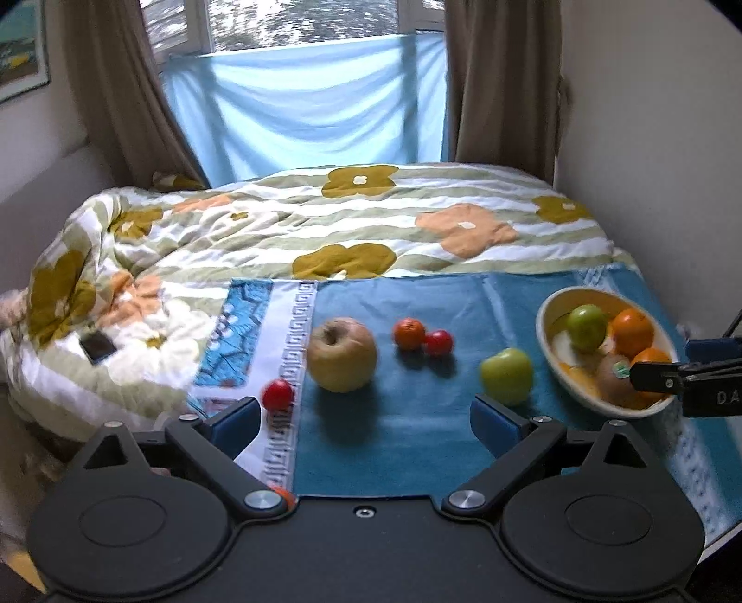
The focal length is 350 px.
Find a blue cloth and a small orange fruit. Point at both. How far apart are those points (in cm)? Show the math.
Blue cloth: pixel (264, 112), depth ≈ 133.3 cm
Small orange fruit: pixel (408, 331), depth ≈ 36.5 cm
Offset across the image ≈ 110.2 cm
Depth offset = 133.3 - 36.5 = 96.8 cm
Distance = √(offset across the image² + depth offset²) = √(110.2² + 96.8²) = 146.7 cm
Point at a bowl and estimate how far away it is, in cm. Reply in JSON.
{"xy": [575, 369], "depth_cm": 33.2}
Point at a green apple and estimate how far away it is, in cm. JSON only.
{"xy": [506, 373], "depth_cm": 29.5}
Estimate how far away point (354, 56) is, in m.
1.190
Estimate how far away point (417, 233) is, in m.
0.901
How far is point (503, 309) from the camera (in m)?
0.416
